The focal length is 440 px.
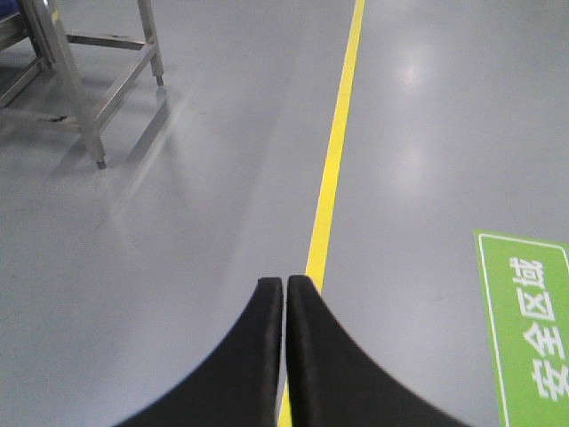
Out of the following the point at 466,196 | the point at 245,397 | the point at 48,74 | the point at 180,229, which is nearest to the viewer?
the point at 245,397

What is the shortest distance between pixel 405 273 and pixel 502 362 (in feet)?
1.087

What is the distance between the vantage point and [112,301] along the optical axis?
1.216 m

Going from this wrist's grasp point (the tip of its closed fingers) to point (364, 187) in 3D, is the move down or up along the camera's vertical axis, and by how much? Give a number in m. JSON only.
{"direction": "up", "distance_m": 0.074}

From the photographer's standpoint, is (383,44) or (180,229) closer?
(180,229)

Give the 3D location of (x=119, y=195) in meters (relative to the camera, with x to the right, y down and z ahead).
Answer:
(-0.559, -0.015, 1.495)

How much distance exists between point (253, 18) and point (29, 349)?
6.514ft

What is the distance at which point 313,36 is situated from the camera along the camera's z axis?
7.667 feet

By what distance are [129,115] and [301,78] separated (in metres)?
0.783

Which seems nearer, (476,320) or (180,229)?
(476,320)

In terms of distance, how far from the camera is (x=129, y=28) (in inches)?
91.83

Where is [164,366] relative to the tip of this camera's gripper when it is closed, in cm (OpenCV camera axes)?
(-29.8, 38.4, 97.5)

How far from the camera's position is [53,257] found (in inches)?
51.58

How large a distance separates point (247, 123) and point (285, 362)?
5.675 feet

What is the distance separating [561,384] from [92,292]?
49.39 inches

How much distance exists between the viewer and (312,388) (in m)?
0.068

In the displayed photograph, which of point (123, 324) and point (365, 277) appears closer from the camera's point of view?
point (123, 324)

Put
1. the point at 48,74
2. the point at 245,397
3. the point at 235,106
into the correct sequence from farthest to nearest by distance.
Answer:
the point at 48,74 → the point at 235,106 → the point at 245,397

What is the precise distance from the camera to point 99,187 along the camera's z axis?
151.8cm

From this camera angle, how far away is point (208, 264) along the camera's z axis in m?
1.311

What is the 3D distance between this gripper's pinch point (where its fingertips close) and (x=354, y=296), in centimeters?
117.8

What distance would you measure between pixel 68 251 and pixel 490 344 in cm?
122.7

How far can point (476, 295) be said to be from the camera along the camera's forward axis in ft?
4.202

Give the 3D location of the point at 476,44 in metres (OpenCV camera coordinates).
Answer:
(1.017, -0.820, 2.349)

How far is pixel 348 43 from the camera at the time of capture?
2.299 meters

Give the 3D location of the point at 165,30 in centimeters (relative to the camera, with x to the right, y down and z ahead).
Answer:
(-62.1, -88.3, 231.2)

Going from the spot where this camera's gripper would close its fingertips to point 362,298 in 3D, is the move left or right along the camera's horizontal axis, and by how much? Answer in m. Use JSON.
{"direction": "right", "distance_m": 0.220}
